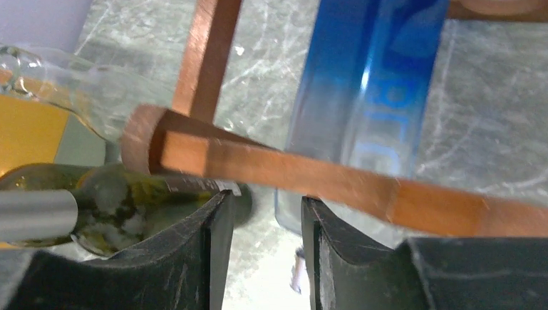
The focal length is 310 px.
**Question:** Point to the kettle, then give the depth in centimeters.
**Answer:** Not found.

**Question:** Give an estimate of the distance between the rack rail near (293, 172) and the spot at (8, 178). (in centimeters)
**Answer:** 24.7

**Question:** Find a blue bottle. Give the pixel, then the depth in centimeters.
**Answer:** (371, 97), 18.1 cm

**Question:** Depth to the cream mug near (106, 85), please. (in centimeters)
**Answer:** No cream mug visible.

